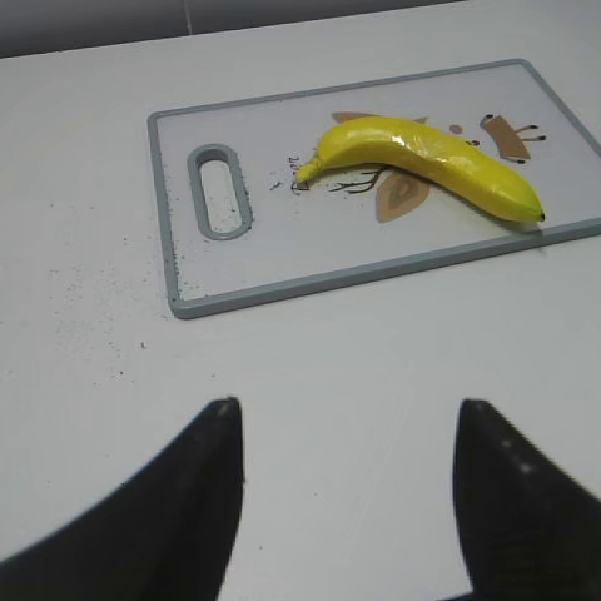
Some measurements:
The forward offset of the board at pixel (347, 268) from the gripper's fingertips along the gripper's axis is 12.2 in.
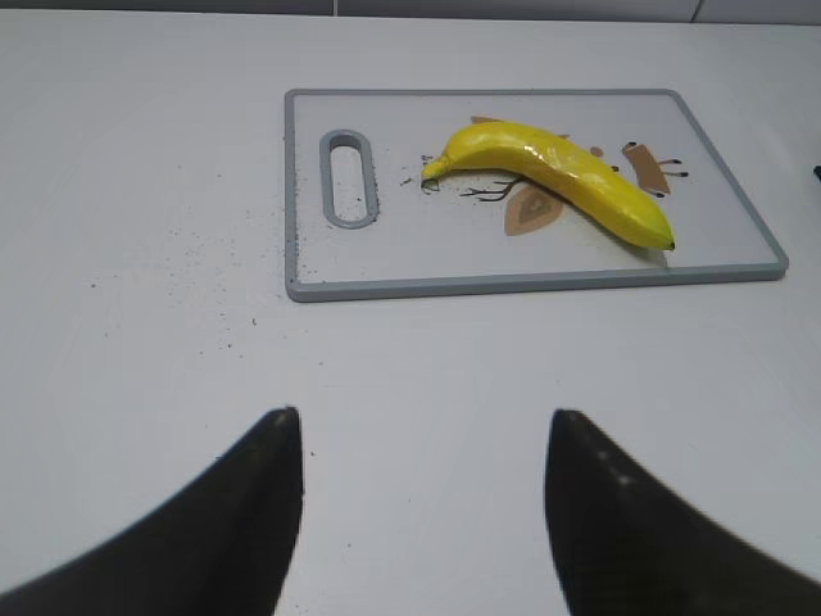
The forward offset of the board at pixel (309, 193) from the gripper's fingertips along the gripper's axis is 14.7 in.
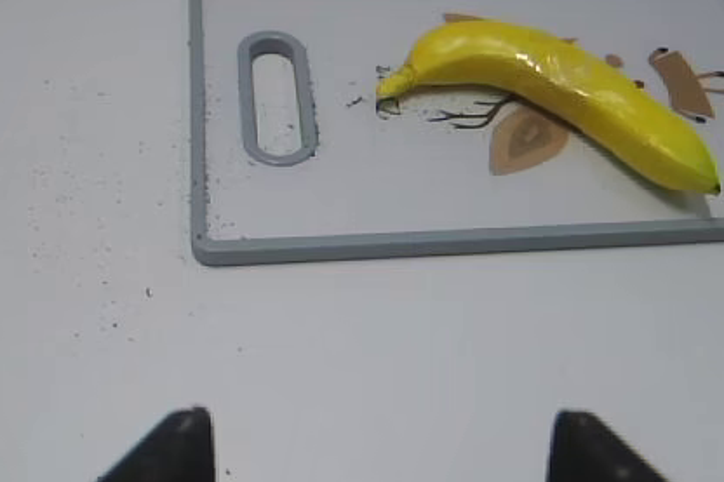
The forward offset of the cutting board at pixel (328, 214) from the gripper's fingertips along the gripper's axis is 12.4 in.
